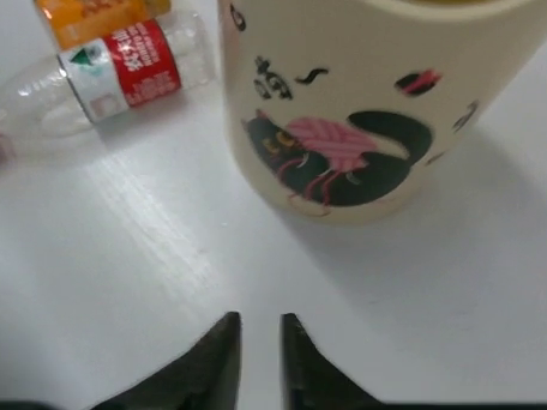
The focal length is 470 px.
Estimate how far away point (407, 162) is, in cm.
31.9
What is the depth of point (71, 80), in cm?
38.5
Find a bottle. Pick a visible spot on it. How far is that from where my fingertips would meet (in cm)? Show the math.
Where the fingertips would meet: at (259, 323), depth: about 14.9 cm
Bottle: at (84, 85), depth: about 38.6 cm
Ahead = object depth - fingertip depth = 38.6 - 14.9 = 23.7 cm
Right of the fingertips: about -15.4 cm
Down from the fingertips: about -16.5 cm
Distance = sqrt(ahead^2 + right^2 + down^2) = sqrt(23.7^2 + (-15.4)^2 + (-16.5)^2) = 32.7 cm
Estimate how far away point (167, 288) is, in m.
0.412
